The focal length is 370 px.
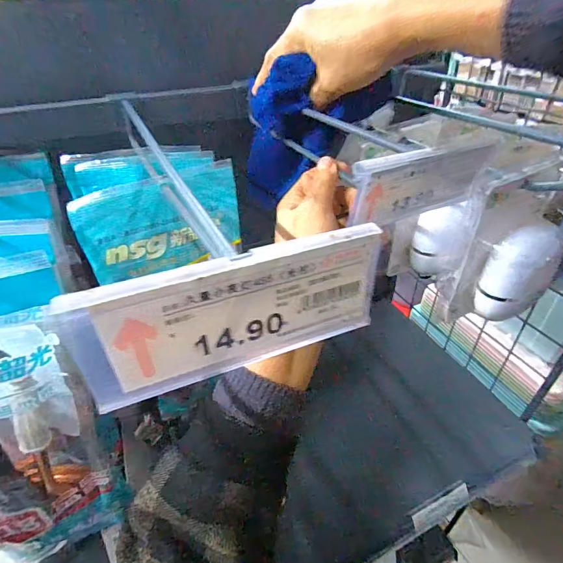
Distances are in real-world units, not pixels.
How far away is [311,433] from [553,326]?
1.208ft

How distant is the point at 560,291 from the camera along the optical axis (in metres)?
0.474

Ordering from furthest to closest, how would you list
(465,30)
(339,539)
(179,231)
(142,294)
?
(339,539) → (179,231) → (465,30) → (142,294)

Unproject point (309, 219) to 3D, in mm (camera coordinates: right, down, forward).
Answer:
(19, -44, 259)

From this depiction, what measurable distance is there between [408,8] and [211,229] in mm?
198

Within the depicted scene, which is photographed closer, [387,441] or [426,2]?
[426,2]

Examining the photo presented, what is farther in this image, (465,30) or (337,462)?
(337,462)

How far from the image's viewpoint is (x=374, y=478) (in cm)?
55.2

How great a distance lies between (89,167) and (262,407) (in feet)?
0.794

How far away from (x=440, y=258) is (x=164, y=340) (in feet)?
0.877

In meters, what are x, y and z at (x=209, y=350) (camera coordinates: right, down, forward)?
(-0.024, 0.023, 0.126)

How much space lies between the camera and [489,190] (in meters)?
0.236

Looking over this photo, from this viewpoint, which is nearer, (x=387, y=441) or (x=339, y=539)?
(x=339, y=539)

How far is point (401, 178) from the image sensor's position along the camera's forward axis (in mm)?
201

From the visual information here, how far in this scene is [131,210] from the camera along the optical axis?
269 mm

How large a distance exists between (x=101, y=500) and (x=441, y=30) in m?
0.408

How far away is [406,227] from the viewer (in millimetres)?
325

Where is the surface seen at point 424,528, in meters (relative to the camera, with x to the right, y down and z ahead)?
(0.177, 0.306, 0.457)

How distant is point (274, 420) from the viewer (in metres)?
0.254

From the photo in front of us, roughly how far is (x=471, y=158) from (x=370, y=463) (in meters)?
0.492

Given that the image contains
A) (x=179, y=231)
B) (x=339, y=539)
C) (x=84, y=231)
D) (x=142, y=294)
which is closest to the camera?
(x=142, y=294)

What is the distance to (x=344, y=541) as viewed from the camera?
483mm

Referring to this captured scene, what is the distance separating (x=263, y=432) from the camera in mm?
250
